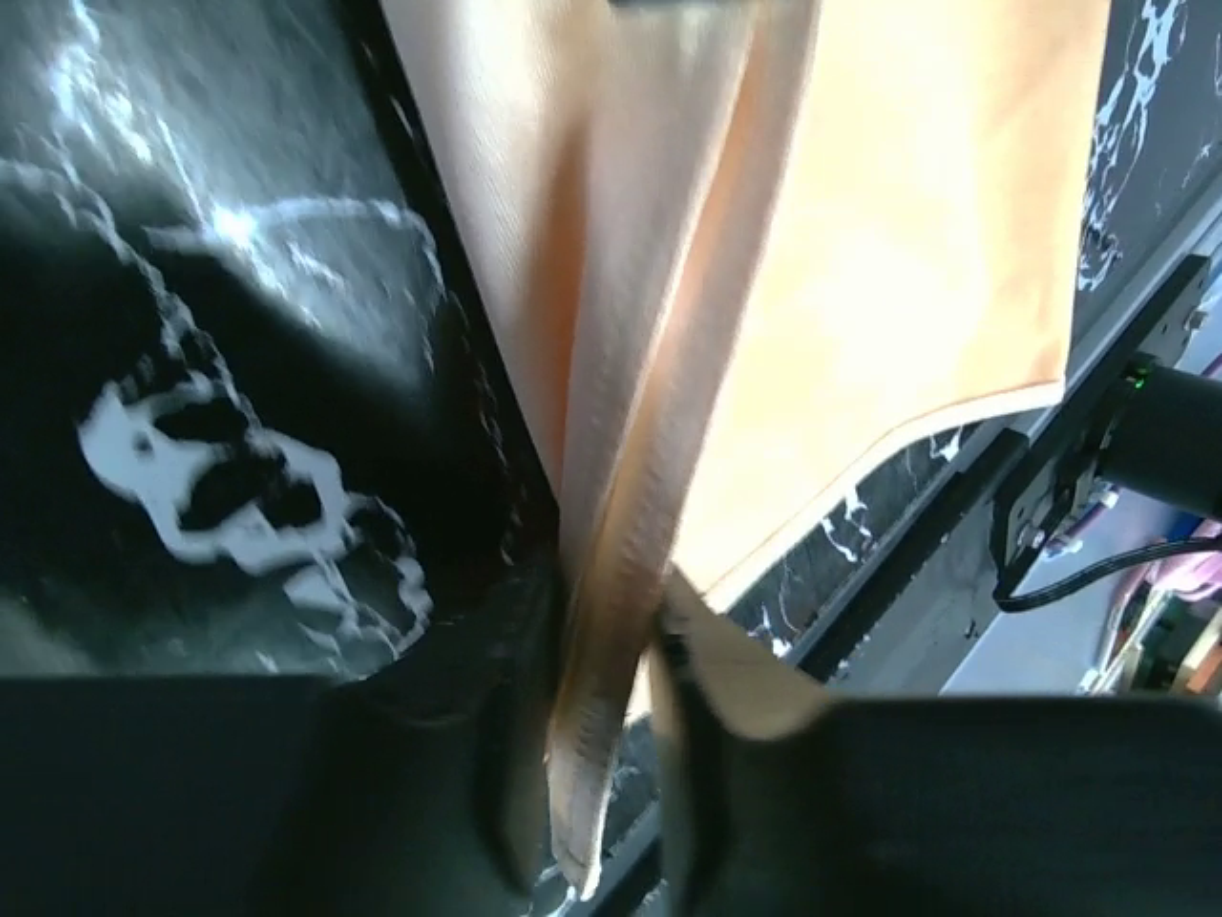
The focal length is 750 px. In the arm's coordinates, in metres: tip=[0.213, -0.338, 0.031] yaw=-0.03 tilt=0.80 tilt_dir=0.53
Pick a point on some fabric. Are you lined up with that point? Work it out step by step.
Fabric: pixel (881, 239)
Where the gripper would land if lowered vertically: (555, 528)
Offset right in the image ~ 0.095 m
Offset up in the image ~ 0.052 m
Image right, in the arm's axes = (cos(yaw), sin(yaw)) = (cos(-0.03), sin(-0.03)) = (1.000, -0.030)
Image up, in the arm's axes = (-sin(yaw), cos(yaw)) = (0.030, 1.000)
Move = offset right * image right + offset up * image up = 0.095 * (1.000, -0.030) + 0.052 * (0.030, 1.000) = (0.097, 0.049) m
Goal = tip + move = (0.213, -0.338) + (0.097, 0.049) = (0.310, -0.289) m
Distance to move = sqrt(0.097**2 + 0.049**2) = 0.109 m
Lined up (within 0.02 m)? 0.109 >= 0.02, so no
